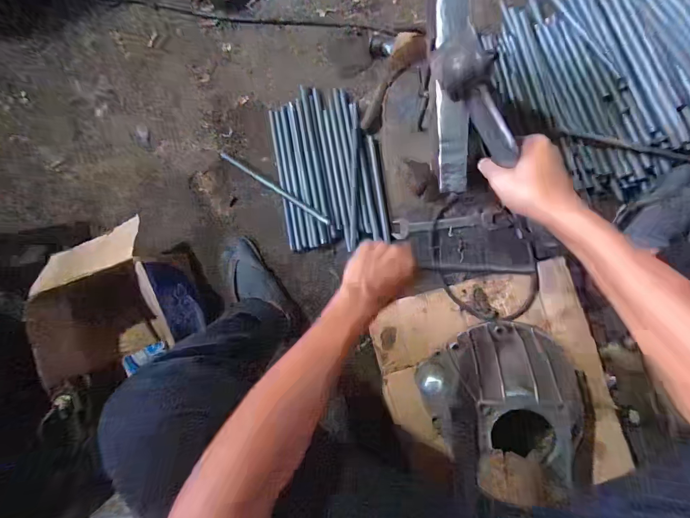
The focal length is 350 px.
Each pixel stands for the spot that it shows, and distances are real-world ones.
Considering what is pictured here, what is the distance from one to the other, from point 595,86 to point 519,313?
0.479 metres

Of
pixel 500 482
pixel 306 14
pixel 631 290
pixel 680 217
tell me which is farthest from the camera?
pixel 306 14

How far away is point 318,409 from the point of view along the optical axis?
1.159 ft

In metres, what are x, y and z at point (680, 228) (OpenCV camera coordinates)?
(0.636, -0.058, 0.631)

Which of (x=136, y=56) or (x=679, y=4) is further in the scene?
(x=136, y=56)

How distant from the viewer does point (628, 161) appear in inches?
25.58

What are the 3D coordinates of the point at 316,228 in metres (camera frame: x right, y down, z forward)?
(-0.060, -0.069, 0.791)

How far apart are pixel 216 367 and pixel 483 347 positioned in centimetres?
47.8

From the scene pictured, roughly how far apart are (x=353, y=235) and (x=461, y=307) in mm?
283

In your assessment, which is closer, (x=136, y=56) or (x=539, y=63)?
(x=539, y=63)

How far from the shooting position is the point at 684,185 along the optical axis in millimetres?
611

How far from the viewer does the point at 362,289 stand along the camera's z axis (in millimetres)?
412

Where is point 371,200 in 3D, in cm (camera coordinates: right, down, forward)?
(6.3, -13.2, 78.4)

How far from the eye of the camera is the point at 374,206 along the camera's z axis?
78.3 cm

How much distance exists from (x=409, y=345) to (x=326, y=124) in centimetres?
53.5

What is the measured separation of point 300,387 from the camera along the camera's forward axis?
345mm

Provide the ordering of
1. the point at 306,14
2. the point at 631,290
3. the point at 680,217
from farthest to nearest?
the point at 306,14, the point at 680,217, the point at 631,290

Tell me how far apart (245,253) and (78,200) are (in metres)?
0.474

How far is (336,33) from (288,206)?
1.407 feet

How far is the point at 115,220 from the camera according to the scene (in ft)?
3.269

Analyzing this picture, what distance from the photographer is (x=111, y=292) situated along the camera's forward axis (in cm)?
79.3

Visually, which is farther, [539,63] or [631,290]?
[539,63]

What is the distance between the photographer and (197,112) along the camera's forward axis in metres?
0.863
